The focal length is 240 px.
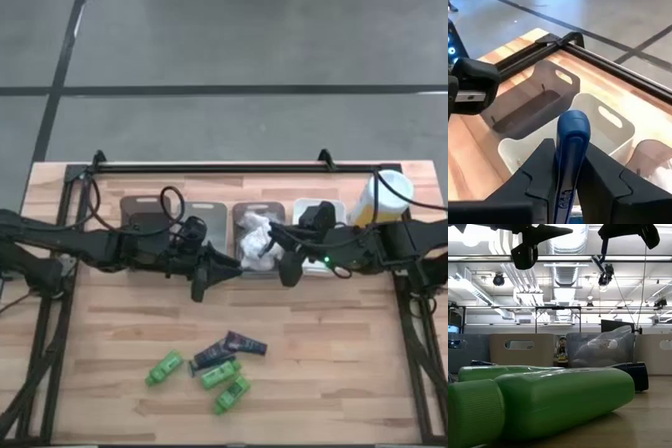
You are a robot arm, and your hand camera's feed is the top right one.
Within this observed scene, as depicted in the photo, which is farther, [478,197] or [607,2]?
[607,2]

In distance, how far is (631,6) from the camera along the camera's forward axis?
2.910 metres

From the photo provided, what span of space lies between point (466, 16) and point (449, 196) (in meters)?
3.804

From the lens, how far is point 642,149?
14.17 inches

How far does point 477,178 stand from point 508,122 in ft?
0.455

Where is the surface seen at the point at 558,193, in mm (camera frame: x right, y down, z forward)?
(-1, 31, 93)

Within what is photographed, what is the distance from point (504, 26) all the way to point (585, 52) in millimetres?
2742

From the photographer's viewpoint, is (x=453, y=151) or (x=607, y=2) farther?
(x=607, y=2)

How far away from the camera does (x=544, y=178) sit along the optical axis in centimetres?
6.9

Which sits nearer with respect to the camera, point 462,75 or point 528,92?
point 462,75

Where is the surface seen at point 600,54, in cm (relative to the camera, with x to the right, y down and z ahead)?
(37.8, -54.1, 230.3)

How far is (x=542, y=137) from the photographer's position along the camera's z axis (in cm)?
45.4

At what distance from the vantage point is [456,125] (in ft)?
1.866

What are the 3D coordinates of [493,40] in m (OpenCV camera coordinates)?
(-0.801, -0.863, 2.901)

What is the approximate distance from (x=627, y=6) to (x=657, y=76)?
1.384m

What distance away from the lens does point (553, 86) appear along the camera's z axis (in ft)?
1.901

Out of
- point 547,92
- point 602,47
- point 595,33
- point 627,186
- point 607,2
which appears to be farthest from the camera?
point 607,2

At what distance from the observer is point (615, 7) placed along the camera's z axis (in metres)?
2.972

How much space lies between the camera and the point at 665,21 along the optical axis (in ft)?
8.360

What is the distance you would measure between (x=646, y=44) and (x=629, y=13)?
701mm

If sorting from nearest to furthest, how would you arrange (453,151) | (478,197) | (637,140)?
1. (478,197)
2. (637,140)
3. (453,151)

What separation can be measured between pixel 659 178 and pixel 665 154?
0.038m

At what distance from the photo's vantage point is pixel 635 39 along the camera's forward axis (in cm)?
238.7
